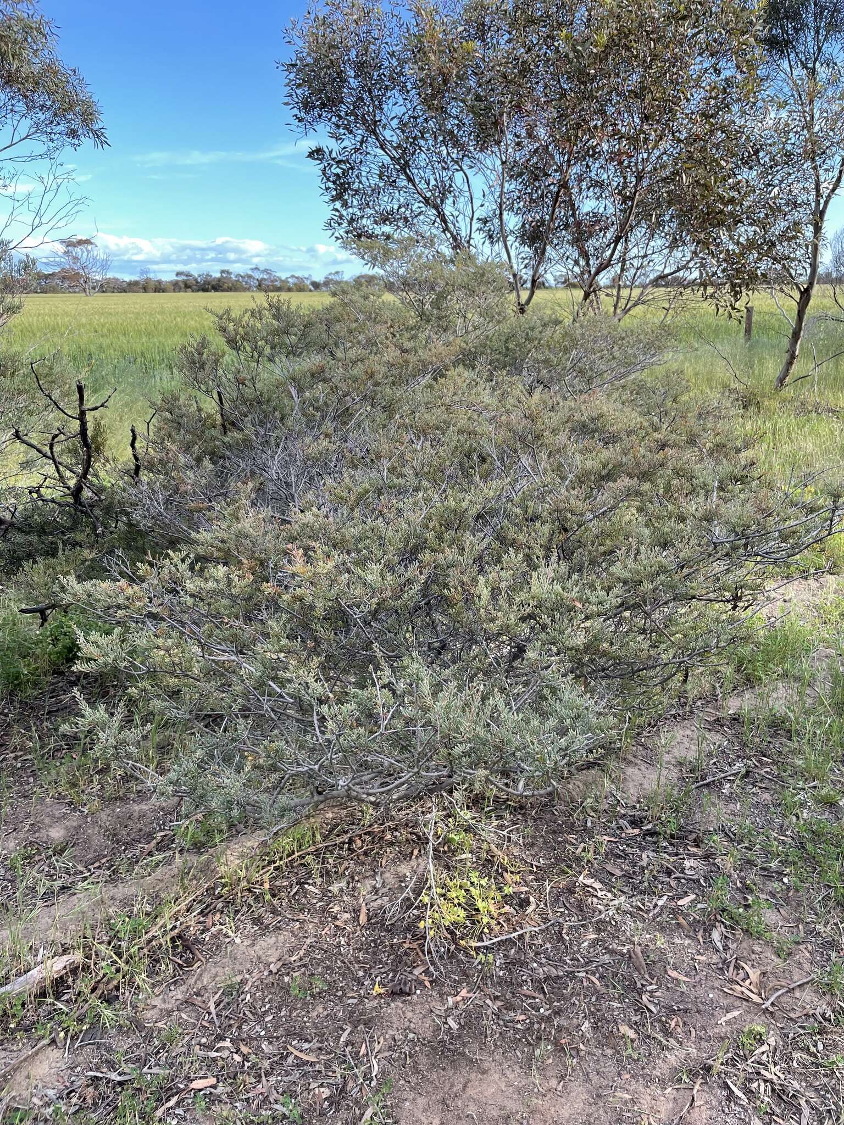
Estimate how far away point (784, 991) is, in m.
2.111
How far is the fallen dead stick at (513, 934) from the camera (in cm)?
225.8
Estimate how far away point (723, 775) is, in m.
3.013
